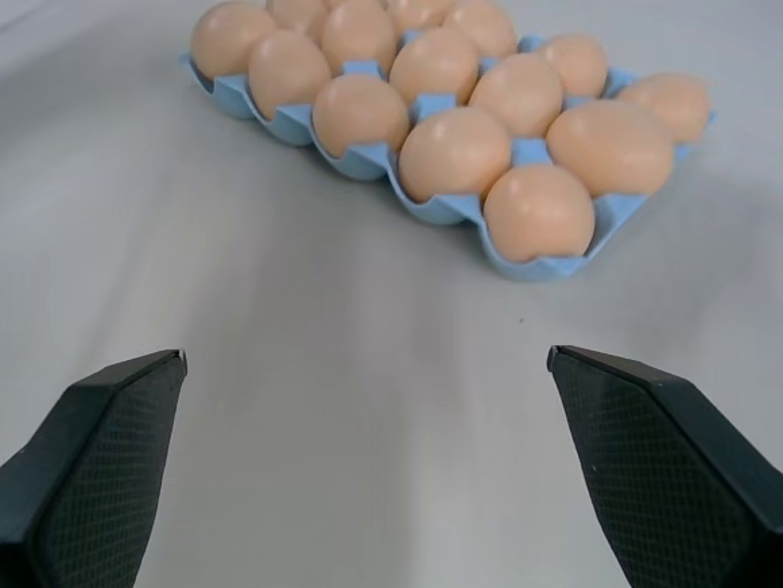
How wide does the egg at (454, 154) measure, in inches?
1.7
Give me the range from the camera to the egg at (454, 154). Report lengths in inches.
8.0
